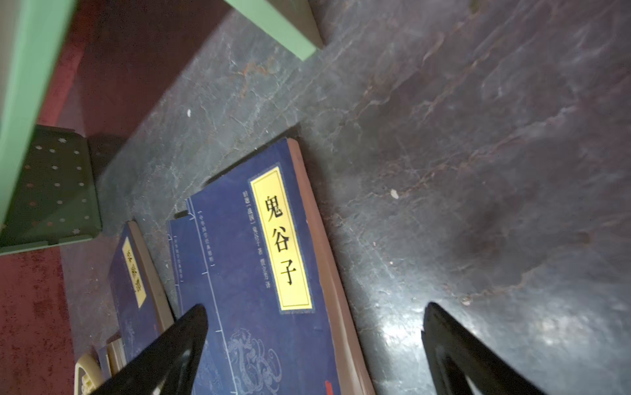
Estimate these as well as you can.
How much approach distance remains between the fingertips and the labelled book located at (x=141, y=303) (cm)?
13.8
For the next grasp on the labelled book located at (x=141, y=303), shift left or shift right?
left
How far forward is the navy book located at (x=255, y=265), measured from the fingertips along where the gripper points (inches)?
2.8
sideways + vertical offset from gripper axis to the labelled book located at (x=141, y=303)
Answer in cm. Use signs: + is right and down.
-22.0, 16.5
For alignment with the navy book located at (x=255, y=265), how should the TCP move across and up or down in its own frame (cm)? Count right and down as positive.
-4.3, 4.0
